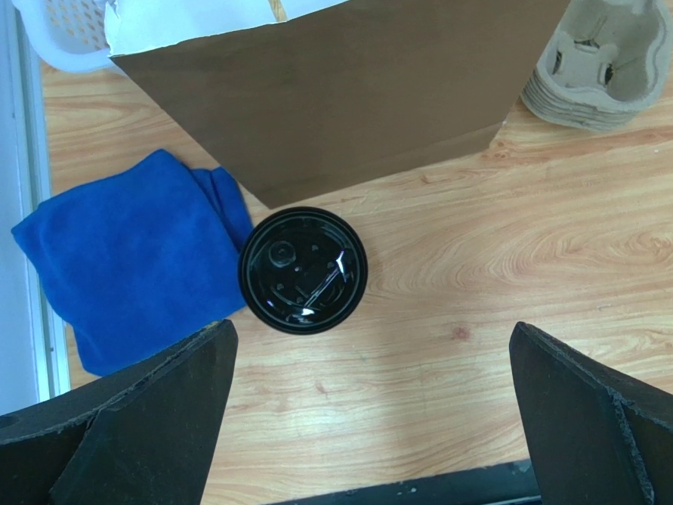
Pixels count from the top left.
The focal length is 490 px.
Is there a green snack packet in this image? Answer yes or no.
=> No.
At which pixel can you see the blue cloth, and how far away, in cm?
=> (128, 262), 40.6 cm
Determine the axial distance between the fingertips and the takeout coffee. In cm, please.
=> 14.8 cm more.
